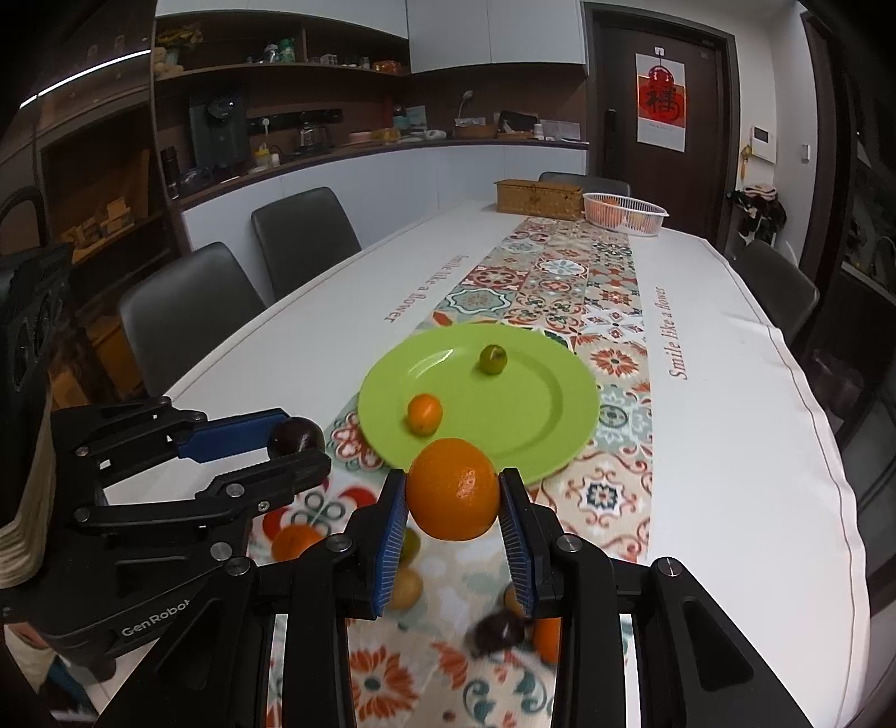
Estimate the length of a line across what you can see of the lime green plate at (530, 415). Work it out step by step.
Actual size: about 21.7 cm
Edge pixels: (362, 386), (598, 413)
Apparent size = sqrt((598 - 362)^2 + (413 - 386)^2) = 238 px
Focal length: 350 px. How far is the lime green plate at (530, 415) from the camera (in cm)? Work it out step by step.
Distance from the camera = focal length * actual size / apparent size = 350 * 21.7 / 238 = 31.9 cm
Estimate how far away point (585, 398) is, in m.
0.29
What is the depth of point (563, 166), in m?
1.54
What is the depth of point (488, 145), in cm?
160.6
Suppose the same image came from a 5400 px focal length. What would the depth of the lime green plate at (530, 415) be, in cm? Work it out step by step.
Distance from the camera = focal length * actual size / apparent size = 5400 * 21.7 / 238 = 492.4 cm
